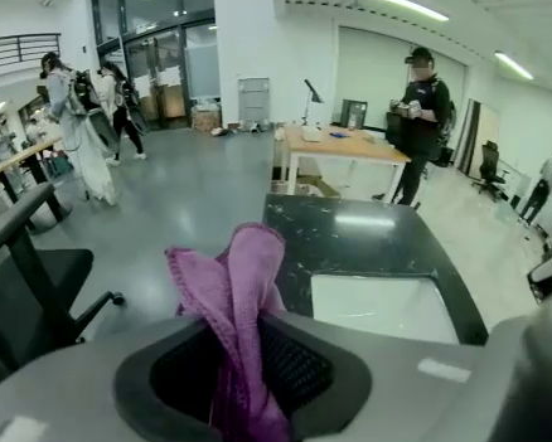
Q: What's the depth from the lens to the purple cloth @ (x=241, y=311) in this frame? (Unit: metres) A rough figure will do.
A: 0.10 m.
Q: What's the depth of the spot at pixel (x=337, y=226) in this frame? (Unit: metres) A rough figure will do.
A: 0.51 m.
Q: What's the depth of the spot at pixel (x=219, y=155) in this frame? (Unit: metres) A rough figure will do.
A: 2.55 m.
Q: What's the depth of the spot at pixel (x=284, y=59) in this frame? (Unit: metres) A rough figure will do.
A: 3.11 m.
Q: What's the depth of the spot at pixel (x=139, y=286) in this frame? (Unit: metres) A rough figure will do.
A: 0.83 m.
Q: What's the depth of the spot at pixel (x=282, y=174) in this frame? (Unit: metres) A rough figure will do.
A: 2.39 m.
